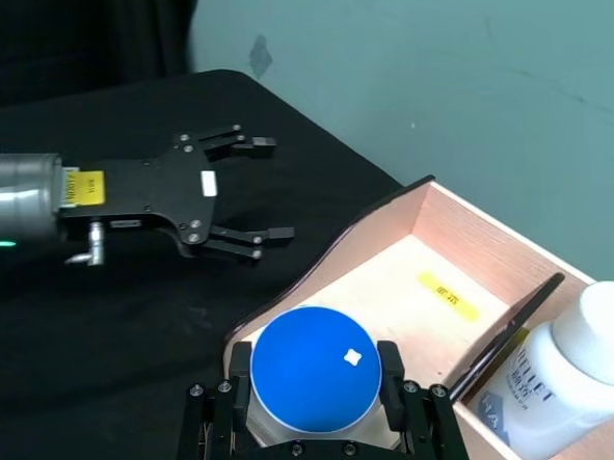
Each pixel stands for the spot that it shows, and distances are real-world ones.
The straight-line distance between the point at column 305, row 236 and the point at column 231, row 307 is 12.6 cm.
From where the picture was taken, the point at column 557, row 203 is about 40.5 cm away.
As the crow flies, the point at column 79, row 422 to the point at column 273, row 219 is 26.8 cm.
